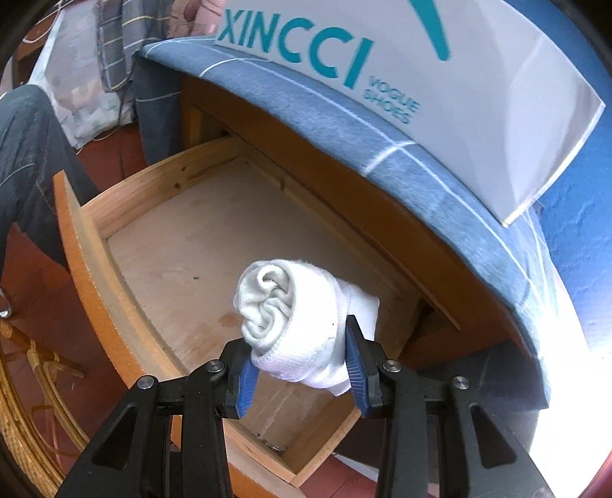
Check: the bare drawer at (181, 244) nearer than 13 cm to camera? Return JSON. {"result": false}
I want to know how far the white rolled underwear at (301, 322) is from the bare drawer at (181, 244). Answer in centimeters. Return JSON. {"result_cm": 25.0}
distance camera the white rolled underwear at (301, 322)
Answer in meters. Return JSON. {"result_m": 0.089}
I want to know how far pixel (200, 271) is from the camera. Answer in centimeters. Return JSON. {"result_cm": 26.9}
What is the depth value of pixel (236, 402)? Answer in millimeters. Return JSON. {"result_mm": 61}
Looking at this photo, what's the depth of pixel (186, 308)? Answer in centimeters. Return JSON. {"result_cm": 23.9}
